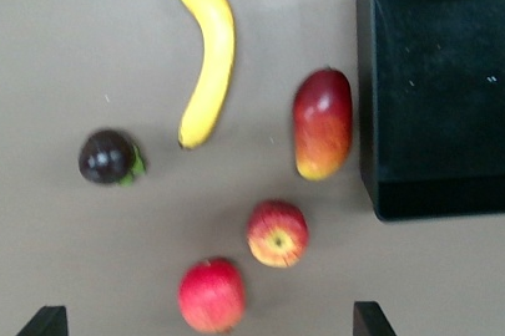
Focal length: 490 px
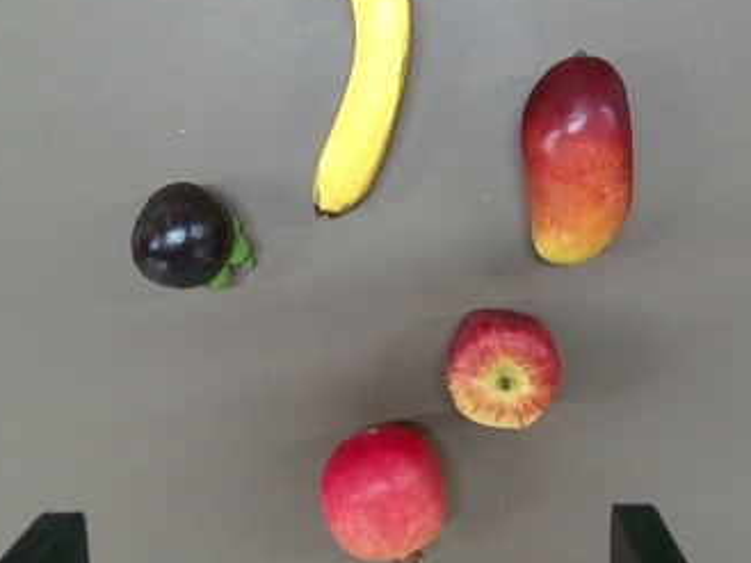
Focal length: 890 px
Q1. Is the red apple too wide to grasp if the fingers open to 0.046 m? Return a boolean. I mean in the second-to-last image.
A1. True

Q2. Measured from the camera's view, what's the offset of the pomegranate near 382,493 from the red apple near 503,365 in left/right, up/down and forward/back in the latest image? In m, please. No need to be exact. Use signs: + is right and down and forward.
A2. -0.07, +0.08, +0.02

